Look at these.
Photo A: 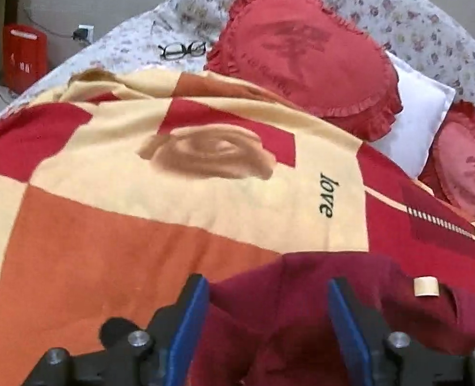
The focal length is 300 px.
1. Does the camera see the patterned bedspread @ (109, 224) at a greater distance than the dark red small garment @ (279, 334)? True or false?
true
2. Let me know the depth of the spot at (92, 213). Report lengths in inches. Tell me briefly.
Around 8.5 in.
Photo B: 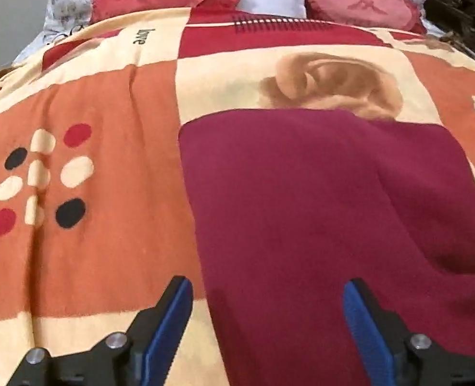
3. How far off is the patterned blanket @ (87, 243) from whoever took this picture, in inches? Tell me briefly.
8.4 in.
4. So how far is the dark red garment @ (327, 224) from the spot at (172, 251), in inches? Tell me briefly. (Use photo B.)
Approximately 4.6 in.
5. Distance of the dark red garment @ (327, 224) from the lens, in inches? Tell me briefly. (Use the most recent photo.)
It's 5.9 in away.
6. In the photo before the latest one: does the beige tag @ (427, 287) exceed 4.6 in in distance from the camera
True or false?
true
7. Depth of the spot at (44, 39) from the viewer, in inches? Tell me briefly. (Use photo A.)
36.8 in or so.
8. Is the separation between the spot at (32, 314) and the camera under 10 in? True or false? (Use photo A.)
true
